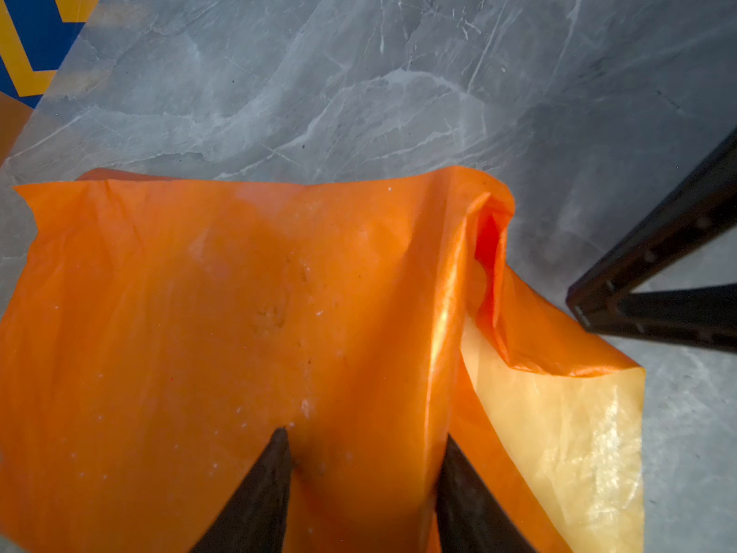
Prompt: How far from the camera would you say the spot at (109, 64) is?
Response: Approximately 0.273 m

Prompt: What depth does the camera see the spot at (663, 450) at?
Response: Approximately 0.130 m

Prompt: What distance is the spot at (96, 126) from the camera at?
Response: Approximately 0.265 m

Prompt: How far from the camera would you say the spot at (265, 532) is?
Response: Approximately 0.071 m

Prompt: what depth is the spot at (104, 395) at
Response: Approximately 0.111 m

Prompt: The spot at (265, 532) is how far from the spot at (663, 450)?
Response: Approximately 0.155 m

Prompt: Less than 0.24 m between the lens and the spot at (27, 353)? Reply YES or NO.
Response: YES

